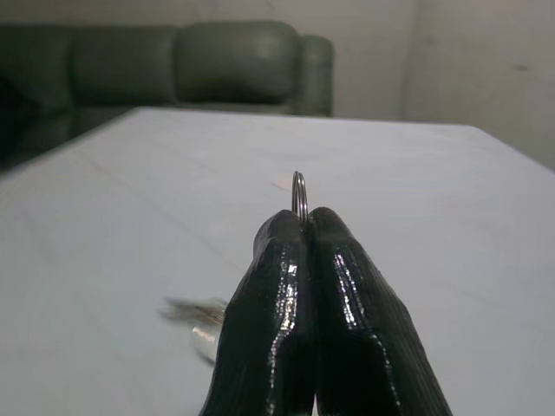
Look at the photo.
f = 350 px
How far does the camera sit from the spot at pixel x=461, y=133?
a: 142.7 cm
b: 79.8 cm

b

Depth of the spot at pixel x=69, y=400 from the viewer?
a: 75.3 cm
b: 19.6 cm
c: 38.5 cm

b

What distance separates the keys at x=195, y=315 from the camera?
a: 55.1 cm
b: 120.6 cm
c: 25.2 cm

c

